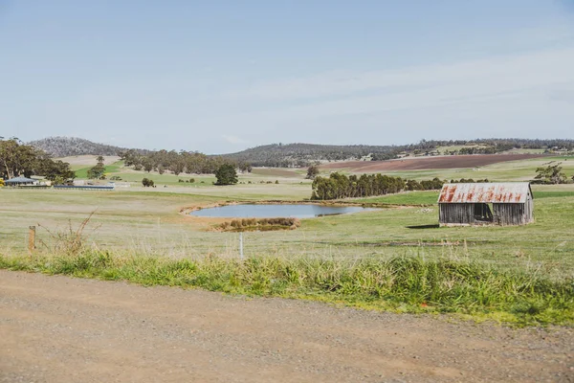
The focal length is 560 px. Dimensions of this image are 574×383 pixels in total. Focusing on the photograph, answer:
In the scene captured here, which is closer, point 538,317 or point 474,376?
point 474,376

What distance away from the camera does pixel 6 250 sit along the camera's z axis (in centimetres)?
1822

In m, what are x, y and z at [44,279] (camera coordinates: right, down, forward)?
(-6.30, 2.27, 14.45)

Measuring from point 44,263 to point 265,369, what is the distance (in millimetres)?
10797

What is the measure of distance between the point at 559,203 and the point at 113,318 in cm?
5823

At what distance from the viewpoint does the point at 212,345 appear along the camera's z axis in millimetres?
8797

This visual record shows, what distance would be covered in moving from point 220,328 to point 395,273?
15.0ft

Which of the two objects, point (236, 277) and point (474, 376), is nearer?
point (474, 376)

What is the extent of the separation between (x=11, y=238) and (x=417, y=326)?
28.0 m

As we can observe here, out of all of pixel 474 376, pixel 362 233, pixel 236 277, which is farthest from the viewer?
pixel 362 233

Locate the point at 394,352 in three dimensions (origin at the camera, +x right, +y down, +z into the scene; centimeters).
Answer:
(158, 237, 820)

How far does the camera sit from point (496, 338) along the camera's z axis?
8.70m

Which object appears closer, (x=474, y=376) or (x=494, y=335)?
(x=474, y=376)

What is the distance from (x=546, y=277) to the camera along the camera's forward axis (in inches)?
472

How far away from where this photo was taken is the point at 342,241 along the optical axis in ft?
113

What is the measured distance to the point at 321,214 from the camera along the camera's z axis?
76.9m

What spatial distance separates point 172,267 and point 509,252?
53.6 ft

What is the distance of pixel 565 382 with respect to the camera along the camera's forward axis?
6836 millimetres

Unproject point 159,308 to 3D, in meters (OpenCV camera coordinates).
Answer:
(-2.56, 2.35, 11.16)

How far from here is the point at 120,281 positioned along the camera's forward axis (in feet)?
46.1

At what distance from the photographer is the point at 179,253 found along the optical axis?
16250mm

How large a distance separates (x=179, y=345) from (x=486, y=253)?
1912 cm

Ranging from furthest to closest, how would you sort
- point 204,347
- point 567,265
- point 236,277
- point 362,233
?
point 362,233
point 567,265
point 236,277
point 204,347
